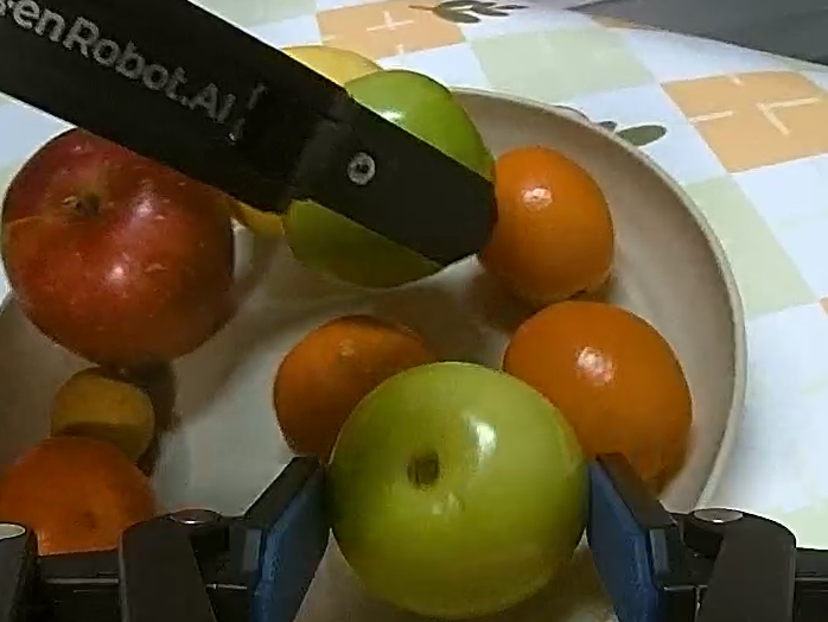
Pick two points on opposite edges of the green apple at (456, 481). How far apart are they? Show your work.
Real span ~ 3.9 cm
Edge pixels: (456, 362), (456, 617)
Span in the image = 617 - 362 = 255 px
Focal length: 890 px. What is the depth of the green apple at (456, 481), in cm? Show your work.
Depth = focal length * real span / span in the image = 890 * 3.9 / 255 = 13.6 cm
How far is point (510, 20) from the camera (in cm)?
34.1
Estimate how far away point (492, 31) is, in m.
0.335
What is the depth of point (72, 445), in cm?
17.7
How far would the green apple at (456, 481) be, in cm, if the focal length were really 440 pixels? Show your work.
Depth = focal length * real span / span in the image = 440 * 3.9 / 255 = 6.7 cm
